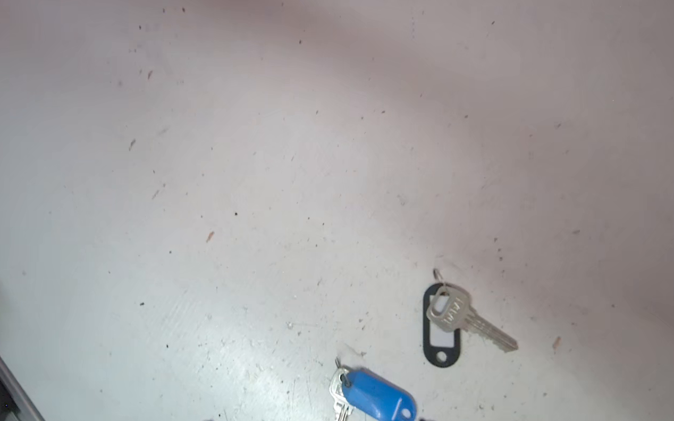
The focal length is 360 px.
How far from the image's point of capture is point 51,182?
343 mm

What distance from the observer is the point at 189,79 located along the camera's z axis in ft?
1.058

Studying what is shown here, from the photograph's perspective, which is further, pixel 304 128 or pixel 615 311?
pixel 304 128

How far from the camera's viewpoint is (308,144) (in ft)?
0.916

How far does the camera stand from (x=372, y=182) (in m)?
0.260

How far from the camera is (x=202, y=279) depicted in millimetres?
278

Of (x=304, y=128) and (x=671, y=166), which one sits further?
(x=304, y=128)

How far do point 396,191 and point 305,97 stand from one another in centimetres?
10.3

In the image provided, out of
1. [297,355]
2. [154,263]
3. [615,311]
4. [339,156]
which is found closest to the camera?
[615,311]

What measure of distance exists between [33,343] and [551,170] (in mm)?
447

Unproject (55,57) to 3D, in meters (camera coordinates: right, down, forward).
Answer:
(-0.305, -0.154, 0.377)

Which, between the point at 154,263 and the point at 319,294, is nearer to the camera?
the point at 319,294

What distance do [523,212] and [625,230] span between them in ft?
0.173

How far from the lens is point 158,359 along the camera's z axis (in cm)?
27.3

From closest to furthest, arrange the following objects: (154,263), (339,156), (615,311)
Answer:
(615,311) → (339,156) → (154,263)

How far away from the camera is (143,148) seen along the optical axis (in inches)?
12.64

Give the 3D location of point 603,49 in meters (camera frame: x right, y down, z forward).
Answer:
(0.164, -0.092, 0.242)

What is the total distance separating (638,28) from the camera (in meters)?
0.240

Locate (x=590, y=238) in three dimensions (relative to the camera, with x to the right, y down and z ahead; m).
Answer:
(0.148, 0.017, 0.220)

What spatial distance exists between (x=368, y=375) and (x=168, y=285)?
0.575ft

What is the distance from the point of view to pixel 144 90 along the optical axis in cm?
33.5

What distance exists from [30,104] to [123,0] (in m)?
0.148

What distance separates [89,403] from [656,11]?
0.486 meters
